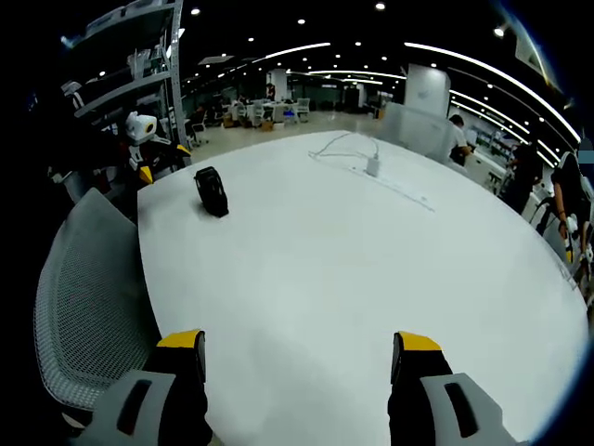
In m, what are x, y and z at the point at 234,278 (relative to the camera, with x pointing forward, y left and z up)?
(0.255, 0.088, -0.057)

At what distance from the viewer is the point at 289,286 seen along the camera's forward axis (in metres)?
0.246

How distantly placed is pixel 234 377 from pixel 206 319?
0.081m

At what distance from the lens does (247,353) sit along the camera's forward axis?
180 millimetres

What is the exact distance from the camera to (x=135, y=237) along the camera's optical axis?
0.341m

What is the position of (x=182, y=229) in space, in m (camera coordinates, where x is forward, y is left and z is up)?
(0.328, 0.222, 0.012)

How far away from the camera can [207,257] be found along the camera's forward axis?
281mm

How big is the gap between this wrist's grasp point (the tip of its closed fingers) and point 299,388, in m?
0.094

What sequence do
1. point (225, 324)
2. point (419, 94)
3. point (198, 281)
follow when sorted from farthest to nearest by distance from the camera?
1. point (419, 94)
2. point (198, 281)
3. point (225, 324)

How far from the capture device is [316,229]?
32.7 cm

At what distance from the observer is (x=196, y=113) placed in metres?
3.847

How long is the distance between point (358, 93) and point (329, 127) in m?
2.252

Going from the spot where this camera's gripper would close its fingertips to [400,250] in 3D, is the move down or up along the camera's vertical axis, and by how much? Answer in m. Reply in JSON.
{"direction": "up", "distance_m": 0.039}

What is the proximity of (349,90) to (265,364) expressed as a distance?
639.9 centimetres

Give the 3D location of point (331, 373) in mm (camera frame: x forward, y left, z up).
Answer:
(164, -34, -141)

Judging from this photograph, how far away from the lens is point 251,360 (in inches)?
6.88

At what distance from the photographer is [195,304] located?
22.1 centimetres

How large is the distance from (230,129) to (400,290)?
16.603ft

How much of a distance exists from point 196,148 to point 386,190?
12.912ft

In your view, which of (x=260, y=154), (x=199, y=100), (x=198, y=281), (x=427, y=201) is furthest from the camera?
(x=199, y=100)

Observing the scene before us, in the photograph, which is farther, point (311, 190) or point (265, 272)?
point (311, 190)

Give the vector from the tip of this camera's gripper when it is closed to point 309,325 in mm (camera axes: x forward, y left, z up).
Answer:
(82, -8, -40)

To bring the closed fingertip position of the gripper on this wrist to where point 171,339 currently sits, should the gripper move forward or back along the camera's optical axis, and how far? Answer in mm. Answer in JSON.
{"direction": "back", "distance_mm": 43}

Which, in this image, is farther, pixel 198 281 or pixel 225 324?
pixel 198 281

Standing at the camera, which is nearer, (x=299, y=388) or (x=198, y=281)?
(x=299, y=388)

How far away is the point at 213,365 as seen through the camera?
0.165m

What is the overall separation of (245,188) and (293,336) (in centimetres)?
34.5
